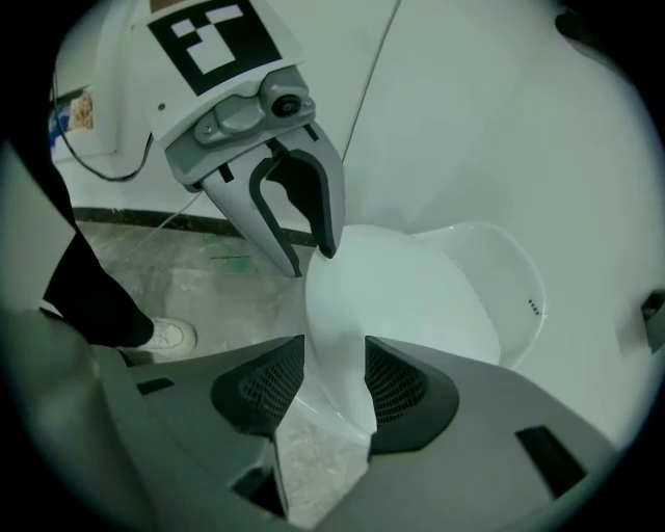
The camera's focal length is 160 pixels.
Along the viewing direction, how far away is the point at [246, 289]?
523 millimetres

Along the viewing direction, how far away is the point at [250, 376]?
55 millimetres

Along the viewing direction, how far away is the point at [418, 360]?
67 millimetres

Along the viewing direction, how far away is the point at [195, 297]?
430 millimetres

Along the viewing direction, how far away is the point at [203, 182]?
68 millimetres

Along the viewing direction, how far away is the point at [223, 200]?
77 millimetres

